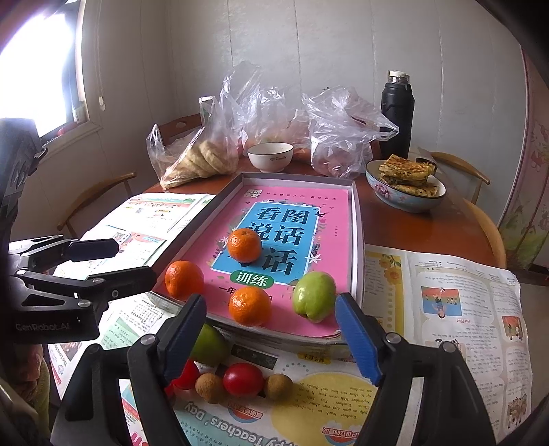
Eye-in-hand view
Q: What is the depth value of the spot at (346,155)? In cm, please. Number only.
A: 40.8
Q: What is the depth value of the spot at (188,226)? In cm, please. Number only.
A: 28.1
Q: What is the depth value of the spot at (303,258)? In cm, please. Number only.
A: 25.5
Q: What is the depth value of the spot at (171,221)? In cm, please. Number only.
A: 36.6
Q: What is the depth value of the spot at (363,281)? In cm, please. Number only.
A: 18.1
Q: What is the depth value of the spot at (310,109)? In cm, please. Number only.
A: 42.4
